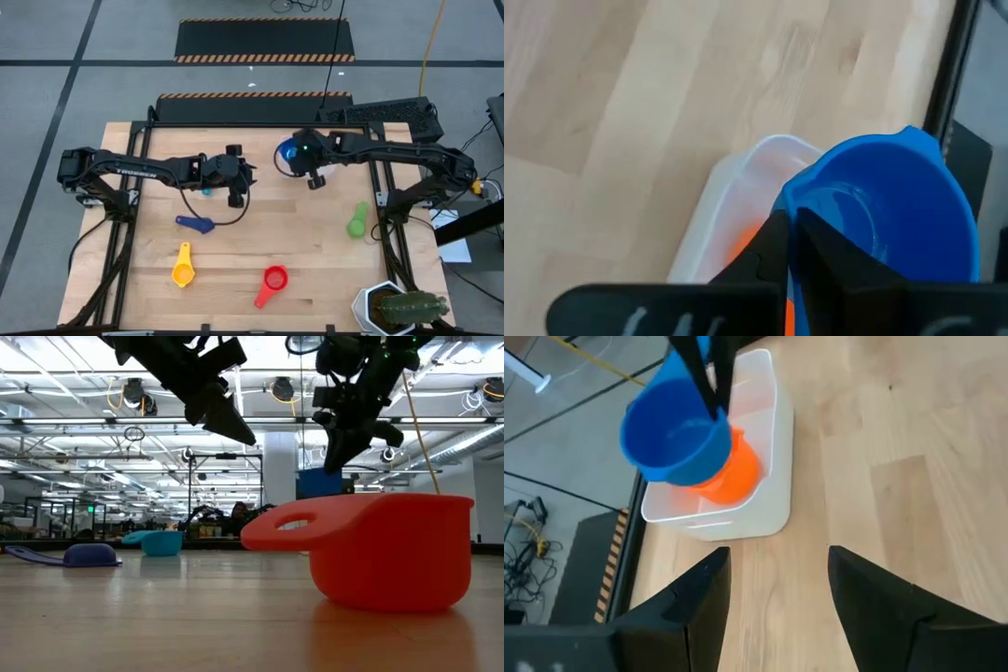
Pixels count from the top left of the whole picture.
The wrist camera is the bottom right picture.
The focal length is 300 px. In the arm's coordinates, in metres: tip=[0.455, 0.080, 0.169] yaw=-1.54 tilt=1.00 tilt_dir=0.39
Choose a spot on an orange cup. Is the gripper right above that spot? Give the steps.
Orange cup: pixel (734, 476)
Spot straight below the gripper: (870, 631)
Gap right in the image: about -0.096 m
Gap up in the image: about 0.148 m
Image right, in the arm's axes = (cos(yaw), sin(yaw)) = (cos(-1.54), sin(-1.54)) = (0.031, -1.000)
Image up, in the arm's axes = (-sin(yaw), cos(yaw)) = (1.000, 0.031)
Move = gap right * image right + gap up * image up = -0.096 * (0.031, -1.000) + 0.148 * (1.000, 0.031) = (0.145, 0.101) m
Target = tip + move = (0.455, 0.080) + (0.145, 0.101) = (0.600, 0.181) m
Distance to move = sqrt(0.145^2 + 0.101^2) = 0.177 m
Lined up (within 0.02 m)? 0.177 >= 0.02, so no
